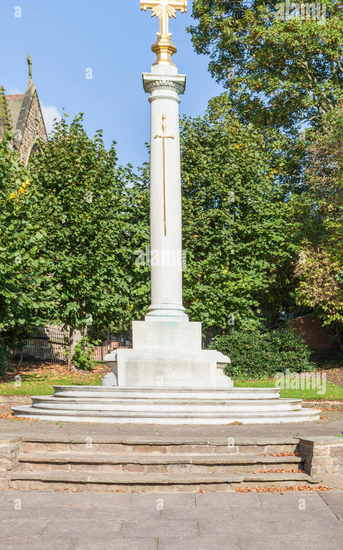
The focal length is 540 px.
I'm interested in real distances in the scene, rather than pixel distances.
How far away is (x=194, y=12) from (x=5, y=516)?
30.8m

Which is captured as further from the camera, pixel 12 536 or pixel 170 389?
pixel 170 389

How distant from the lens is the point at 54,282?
21.7m

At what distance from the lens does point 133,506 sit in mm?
6075

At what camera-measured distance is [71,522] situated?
18.2 ft

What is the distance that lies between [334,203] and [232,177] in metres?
4.75

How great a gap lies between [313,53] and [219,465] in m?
24.9

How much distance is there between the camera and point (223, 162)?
24.4 m

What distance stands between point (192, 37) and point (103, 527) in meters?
30.9

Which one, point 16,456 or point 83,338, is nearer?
point 16,456

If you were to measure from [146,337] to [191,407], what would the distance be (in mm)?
2176

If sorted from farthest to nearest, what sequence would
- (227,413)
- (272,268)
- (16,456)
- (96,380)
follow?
1. (272,268)
2. (96,380)
3. (227,413)
4. (16,456)

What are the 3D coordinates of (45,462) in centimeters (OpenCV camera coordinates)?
(-164, 246, 703)

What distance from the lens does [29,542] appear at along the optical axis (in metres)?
5.06

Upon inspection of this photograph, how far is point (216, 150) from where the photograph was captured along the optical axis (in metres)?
24.4

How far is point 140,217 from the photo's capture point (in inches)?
913

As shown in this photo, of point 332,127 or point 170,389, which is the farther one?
point 332,127

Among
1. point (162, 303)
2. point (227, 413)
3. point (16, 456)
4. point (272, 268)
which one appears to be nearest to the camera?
point (16, 456)

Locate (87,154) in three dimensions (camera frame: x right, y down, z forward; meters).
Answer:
(-3.59, -5.17, 23.25)

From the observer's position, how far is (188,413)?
972 centimetres

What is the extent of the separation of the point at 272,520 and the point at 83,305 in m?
17.3

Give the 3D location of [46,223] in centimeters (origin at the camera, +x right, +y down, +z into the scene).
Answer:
(-504, -209, 2174)

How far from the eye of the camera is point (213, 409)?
9.92 metres
